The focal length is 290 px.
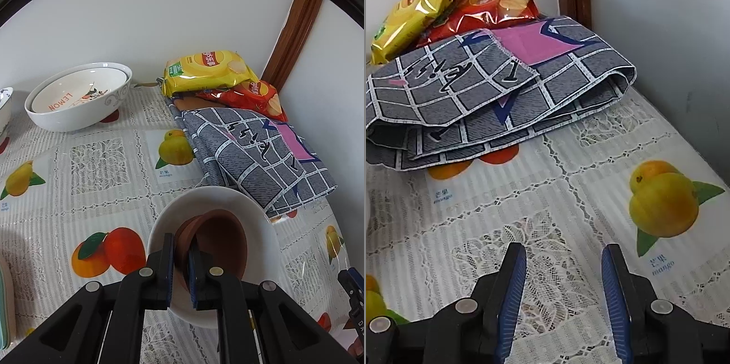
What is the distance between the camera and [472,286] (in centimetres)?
17.5

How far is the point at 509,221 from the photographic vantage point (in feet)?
0.668

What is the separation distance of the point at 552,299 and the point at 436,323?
0.356ft

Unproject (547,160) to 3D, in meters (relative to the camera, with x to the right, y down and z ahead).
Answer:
(-0.001, -0.017, 0.233)

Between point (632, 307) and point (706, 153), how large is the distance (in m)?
0.361

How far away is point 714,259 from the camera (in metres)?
0.164

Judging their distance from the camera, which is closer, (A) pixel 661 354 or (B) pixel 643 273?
(A) pixel 661 354

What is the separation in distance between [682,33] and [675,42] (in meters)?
0.021

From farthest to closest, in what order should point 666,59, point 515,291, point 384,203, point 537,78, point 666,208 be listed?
point 666,59 → point 537,78 → point 384,203 → point 666,208 → point 515,291

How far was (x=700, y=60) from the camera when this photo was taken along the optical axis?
1.018ft

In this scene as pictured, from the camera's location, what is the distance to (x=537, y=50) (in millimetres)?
277

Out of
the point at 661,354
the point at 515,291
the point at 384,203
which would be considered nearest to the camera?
the point at 661,354

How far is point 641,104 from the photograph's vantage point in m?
0.261

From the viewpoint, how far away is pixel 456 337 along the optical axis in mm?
65

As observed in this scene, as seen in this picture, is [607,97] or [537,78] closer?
[607,97]

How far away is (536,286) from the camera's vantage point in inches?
6.80

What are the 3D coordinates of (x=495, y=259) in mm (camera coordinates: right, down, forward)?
(-35, 52, 186)

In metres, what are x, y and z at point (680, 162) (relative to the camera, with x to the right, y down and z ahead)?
(0.107, -0.016, 0.215)

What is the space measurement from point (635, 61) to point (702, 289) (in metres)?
0.400

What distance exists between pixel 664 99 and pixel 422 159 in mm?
359

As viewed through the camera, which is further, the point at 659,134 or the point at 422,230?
the point at 659,134

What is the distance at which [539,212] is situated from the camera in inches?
8.07

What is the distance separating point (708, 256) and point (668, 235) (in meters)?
0.032
